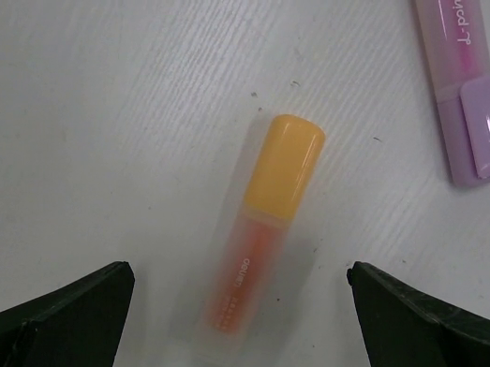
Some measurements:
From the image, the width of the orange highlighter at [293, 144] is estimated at 23mm.
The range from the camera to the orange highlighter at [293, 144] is 143mm.
